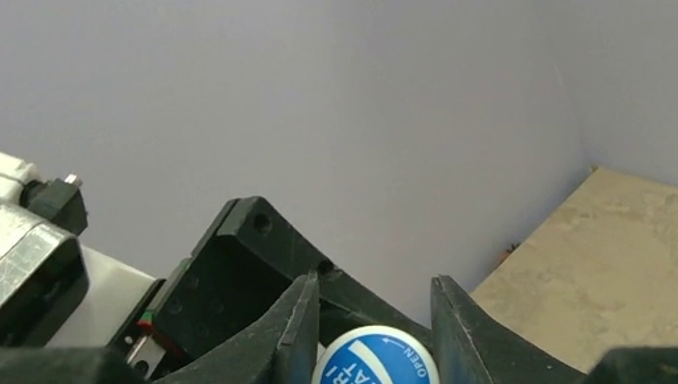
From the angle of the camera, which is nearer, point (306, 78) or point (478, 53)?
point (306, 78)

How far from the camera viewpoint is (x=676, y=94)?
72.4 centimetres

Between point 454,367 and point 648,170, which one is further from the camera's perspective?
point 648,170

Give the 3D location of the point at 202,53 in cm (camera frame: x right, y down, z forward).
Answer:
(-15.2, -15.7, 64.9)

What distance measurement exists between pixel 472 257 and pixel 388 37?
0.376 metres

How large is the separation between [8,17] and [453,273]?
26.12 inches

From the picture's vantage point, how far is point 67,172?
62.5 cm

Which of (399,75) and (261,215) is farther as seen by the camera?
(399,75)

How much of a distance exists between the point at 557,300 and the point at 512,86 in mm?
320

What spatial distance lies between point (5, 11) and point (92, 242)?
0.825 ft

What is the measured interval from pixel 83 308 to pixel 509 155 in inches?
30.36

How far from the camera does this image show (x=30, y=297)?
0.169 metres

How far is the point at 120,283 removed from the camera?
21.6 cm

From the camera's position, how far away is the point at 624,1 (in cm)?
69.8

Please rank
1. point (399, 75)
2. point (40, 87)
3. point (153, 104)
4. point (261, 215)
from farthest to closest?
1. point (399, 75)
2. point (153, 104)
3. point (40, 87)
4. point (261, 215)

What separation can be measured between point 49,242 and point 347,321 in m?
0.109

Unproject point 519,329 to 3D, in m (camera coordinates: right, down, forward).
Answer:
(0.249, 0.188, 0.783)

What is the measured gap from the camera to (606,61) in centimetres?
78.6

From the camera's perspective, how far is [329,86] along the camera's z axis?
724 mm

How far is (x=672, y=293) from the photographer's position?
2.292ft

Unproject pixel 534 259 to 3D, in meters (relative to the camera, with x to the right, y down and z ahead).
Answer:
(0.301, 0.103, 0.863)

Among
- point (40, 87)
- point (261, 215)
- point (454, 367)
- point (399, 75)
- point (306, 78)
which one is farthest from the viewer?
point (399, 75)

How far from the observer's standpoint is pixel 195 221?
69.9 centimetres
